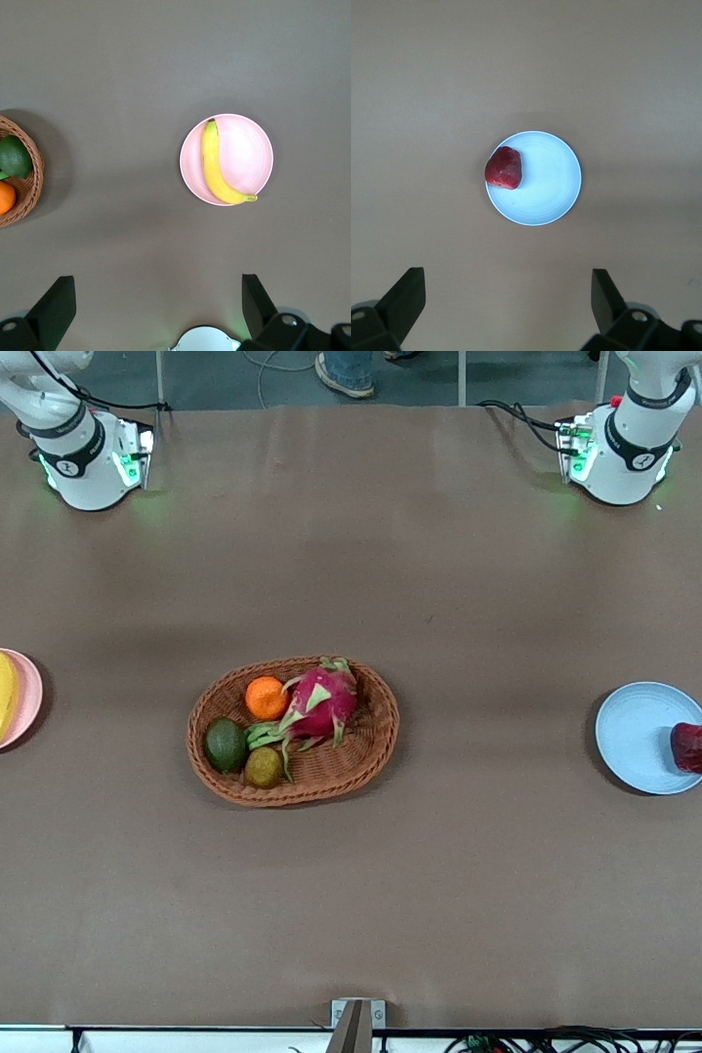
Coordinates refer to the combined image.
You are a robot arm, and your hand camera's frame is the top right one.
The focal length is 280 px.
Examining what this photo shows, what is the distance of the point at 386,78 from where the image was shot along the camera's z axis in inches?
23.23

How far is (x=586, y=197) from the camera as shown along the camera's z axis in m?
0.62

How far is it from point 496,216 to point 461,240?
97 mm

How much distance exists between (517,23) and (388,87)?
0.977 feet

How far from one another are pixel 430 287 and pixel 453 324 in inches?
4.23

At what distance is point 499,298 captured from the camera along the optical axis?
0.65 m

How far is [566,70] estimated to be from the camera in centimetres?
58.6

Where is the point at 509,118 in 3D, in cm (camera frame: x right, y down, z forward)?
(-3.6, -12.1, 59.9)

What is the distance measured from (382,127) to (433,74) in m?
0.16

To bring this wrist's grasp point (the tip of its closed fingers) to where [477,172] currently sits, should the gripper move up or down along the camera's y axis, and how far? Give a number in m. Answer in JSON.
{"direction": "up", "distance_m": 0.071}

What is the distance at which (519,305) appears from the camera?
2.125 feet

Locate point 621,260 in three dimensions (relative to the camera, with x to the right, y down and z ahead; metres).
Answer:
(0.213, 0.191, 0.633)

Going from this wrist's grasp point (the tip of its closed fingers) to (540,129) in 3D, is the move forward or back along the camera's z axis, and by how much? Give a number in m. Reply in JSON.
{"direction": "forward", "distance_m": 0.437}

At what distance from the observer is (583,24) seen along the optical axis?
575mm

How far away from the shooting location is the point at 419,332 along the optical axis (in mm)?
658

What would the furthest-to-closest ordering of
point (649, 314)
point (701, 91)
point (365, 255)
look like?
point (365, 255), point (701, 91), point (649, 314)

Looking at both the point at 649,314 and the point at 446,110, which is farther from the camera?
the point at 446,110

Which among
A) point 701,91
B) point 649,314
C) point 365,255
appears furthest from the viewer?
point 365,255

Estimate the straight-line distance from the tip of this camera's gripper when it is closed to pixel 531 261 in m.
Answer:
0.49

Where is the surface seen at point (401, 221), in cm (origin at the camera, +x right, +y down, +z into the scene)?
(-27.9, 10.3, 62.7)

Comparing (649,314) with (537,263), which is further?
(537,263)

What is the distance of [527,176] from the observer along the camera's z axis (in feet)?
1.99

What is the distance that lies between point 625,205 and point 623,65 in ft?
0.96

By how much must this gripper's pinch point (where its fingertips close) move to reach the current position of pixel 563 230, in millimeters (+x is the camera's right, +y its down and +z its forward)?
(92, 58, 463)

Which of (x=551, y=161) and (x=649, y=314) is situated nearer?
(x=649, y=314)

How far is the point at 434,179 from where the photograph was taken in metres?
0.61

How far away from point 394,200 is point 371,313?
56.4 cm
